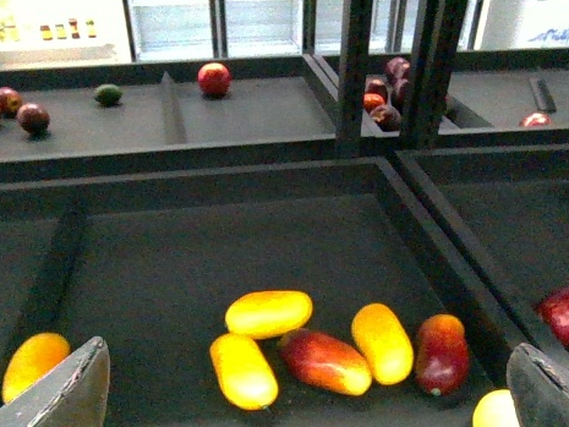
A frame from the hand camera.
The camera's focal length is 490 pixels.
What's the depth to the spot at pixel [338, 295]?
1: 74 cm
2: 161 cm
Answer:
1
What's the depth to the spot at pixel [346, 58]?
1: 92 cm
2: 136 cm
Answer:
1
What's the depth to the spot at pixel [208, 61]?
1: 161 cm
2: 113 cm
3: 79 cm
4: 55 cm
Answer:
1
What's the depth to the spot at pixel [404, 394]?
1: 58 cm
2: 28 cm
3: 117 cm
4: 14 cm
Answer:
1
What's the depth to the spot at pixel [453, 1]?
1: 89 cm
2: 171 cm
Answer:
1
What's the depth to the spot at pixel [487, 301]?
1: 36 cm
2: 63 cm
Answer:
2
What's the camera's distance to the spot at pixel [154, 350]?
1: 64 cm
2: 114 cm
Answer:
1
how far is the spot at pixel [453, 1] from the spot at pixel [154, 350] in real life
1: 151 cm
2: 298 cm
3: 587 cm
4: 77 cm
Answer:
4
